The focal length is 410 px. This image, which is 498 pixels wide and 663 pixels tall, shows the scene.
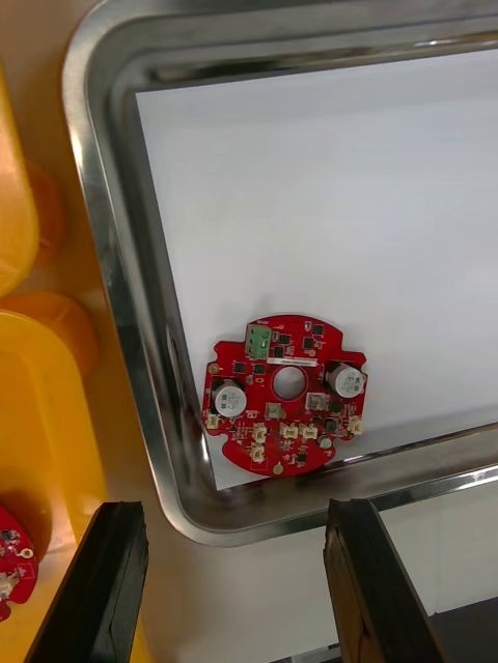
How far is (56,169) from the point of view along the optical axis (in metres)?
0.19

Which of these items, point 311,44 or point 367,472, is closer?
point 311,44

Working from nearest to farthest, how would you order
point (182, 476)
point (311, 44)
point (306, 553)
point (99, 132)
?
point (99, 132)
point (311, 44)
point (182, 476)
point (306, 553)

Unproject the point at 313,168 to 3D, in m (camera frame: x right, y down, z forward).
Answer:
(0.037, -0.077, 0.203)

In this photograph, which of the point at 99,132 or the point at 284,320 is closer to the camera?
the point at 99,132

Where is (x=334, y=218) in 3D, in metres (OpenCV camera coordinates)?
(0.049, -0.054, 0.211)

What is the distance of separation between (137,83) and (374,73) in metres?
0.11

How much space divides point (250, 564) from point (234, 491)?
61 millimetres

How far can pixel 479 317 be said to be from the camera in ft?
0.79

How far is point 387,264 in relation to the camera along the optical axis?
222 mm

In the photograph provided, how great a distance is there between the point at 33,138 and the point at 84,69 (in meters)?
0.05

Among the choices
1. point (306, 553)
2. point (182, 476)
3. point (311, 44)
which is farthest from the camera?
point (306, 553)

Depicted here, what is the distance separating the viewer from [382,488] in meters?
0.23

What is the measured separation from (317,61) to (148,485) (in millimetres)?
238

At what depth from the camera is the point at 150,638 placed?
258 mm

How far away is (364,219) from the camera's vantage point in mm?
214

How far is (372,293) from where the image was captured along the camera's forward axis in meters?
0.23

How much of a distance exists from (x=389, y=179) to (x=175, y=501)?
199mm

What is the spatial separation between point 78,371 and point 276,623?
0.794 feet

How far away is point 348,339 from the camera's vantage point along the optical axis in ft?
0.75

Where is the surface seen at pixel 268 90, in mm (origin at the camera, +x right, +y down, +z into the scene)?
(14, -109, 190)

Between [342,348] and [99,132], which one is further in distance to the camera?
[342,348]

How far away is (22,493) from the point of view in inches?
8.67
